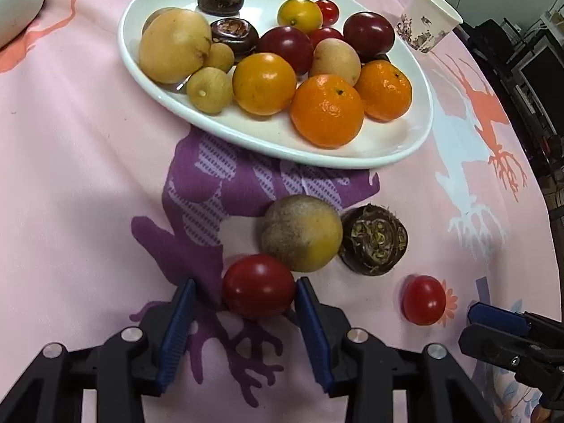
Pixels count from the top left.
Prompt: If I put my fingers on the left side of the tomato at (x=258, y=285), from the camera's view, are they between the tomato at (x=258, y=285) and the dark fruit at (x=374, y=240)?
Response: no

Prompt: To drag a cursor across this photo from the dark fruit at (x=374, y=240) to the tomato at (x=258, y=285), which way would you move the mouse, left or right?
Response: left

